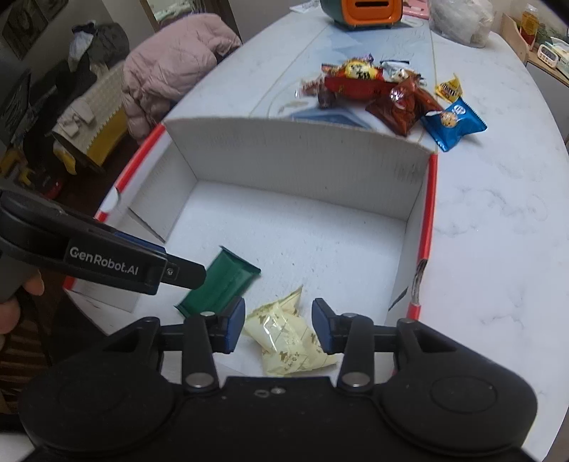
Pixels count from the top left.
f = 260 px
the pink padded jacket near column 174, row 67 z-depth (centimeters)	80.9
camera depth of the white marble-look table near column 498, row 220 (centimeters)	24.2
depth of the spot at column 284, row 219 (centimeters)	29.6
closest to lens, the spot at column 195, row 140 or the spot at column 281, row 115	spot at column 195, row 140
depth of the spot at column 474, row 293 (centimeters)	21.8
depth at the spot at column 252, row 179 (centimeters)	30.6
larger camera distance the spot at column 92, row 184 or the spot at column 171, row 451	spot at column 92, row 184
